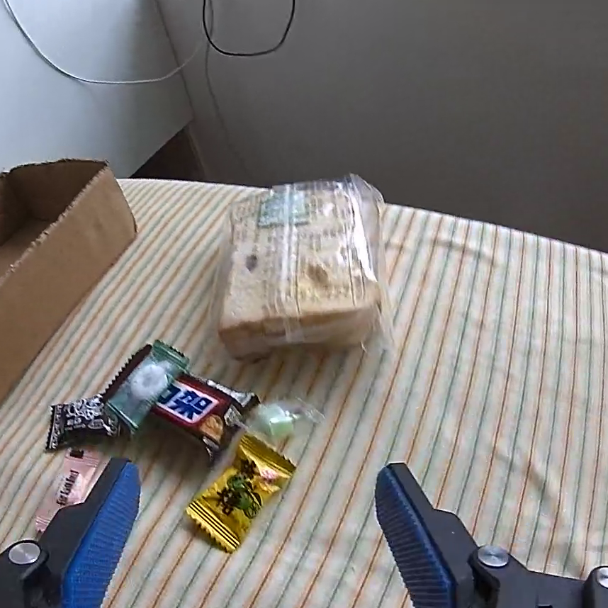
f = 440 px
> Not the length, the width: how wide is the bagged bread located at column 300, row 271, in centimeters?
Just about 8.5 cm.
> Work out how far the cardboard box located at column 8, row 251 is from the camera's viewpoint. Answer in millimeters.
Approximately 353 mm.
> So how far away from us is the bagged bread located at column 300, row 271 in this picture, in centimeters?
Its depth is about 20.3 cm.
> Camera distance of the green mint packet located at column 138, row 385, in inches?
Estimated at 8.2 in.
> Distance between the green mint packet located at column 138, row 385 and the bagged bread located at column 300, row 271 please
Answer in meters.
My estimate is 0.095 m.
